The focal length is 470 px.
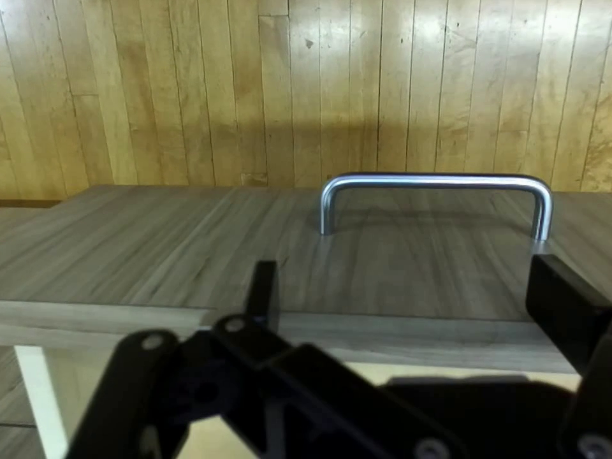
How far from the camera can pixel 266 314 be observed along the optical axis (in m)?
0.127

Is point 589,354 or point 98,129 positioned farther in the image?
point 98,129

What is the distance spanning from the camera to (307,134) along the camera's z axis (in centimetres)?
95.2

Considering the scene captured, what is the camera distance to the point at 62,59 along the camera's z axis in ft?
3.117

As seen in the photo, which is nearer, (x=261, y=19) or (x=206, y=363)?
(x=206, y=363)

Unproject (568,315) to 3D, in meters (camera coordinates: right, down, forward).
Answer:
(0.076, 0.025, 0.134)

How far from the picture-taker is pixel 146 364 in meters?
0.101

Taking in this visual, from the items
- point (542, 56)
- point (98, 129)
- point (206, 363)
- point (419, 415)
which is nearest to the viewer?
point (419, 415)

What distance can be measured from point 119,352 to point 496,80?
3.048 ft

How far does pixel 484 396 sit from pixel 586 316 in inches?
2.08

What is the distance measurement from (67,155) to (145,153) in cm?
17.3

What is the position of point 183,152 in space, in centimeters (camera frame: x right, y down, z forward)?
(-25.7, -16.3, 98.6)

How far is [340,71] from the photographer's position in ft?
2.975

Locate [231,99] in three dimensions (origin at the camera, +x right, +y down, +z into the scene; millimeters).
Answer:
(-149, -261, 943)

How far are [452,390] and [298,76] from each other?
2.916 feet

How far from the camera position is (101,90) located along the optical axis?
963 millimetres

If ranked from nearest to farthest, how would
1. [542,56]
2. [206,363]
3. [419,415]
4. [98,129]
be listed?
1. [419,415]
2. [206,363]
3. [542,56]
4. [98,129]

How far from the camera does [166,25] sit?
90.9cm

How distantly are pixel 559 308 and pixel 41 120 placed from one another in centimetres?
109.4

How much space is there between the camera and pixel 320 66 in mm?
908

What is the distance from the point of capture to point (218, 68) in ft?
3.037

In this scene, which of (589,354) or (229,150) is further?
(229,150)

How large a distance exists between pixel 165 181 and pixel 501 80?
708 mm
